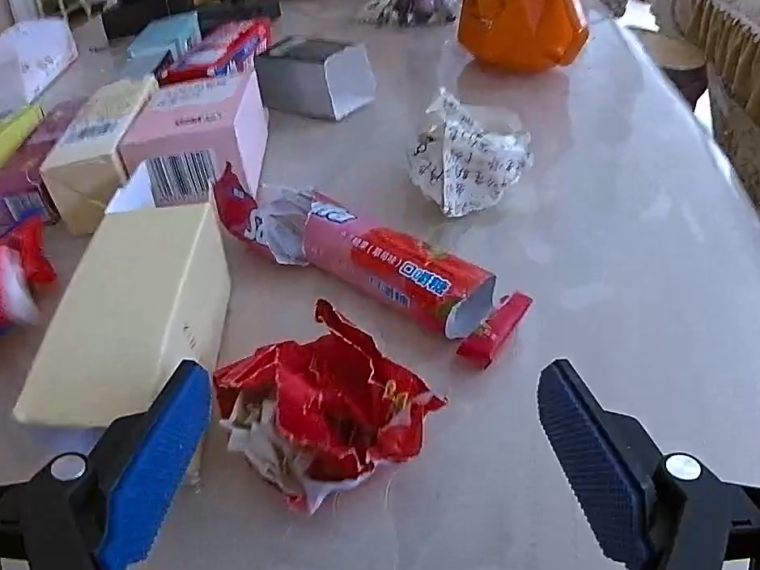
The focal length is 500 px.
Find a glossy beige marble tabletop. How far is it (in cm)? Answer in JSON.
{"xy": [569, 271], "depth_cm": 20.0}
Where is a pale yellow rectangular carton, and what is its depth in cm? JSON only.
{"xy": [132, 319], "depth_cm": 13.1}
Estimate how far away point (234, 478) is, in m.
0.141
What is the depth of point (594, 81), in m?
0.348
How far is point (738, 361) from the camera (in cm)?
15.4
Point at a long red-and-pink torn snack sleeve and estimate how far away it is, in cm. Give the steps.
Location: (376, 261)
Endpoints: (340, 278), (367, 218)
Size in pixels = sqrt((367 - 340)**2 + (278 - 218)**2) = 66 px
True size ~ 2.6 cm
Depth = focal length * true size / size in pixels = 500 * 2.6 / 66 = 19.7 cm
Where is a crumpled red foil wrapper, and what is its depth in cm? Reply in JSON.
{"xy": [329, 415], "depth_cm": 12.7}
